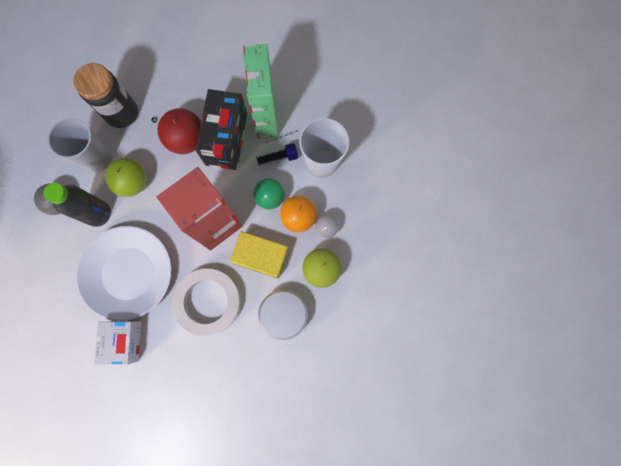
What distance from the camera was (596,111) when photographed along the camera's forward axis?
0.869 m

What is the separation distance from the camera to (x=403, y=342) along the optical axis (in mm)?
784

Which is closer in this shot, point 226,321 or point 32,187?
point 226,321

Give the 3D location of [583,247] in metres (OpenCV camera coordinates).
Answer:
(0.504, 0.027, 0.820)

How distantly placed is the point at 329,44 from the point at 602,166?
1.897 feet

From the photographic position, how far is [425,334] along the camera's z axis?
787 millimetres

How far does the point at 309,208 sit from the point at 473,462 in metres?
0.512

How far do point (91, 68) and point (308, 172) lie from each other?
1.326ft

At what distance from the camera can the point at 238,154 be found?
82.6 centimetres

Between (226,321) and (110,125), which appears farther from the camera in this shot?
(110,125)

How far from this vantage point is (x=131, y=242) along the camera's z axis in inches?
31.49

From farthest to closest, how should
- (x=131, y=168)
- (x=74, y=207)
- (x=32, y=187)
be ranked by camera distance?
(x=32, y=187)
(x=131, y=168)
(x=74, y=207)

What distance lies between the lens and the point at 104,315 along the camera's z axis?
0.761 meters

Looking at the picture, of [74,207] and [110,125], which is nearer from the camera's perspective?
[74,207]

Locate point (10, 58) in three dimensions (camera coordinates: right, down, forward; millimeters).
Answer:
(-587, -341, 869)

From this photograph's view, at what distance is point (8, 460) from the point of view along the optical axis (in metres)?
0.740

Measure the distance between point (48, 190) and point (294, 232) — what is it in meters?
0.400

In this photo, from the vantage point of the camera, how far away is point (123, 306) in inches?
30.65

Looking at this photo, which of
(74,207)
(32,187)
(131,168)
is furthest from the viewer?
(32,187)

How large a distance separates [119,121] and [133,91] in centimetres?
8.4

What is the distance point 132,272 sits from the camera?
0.794 m

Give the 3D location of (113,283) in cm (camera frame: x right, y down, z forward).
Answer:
(-35.0, 8.9, 79.1)

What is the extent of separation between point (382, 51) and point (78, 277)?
709 mm
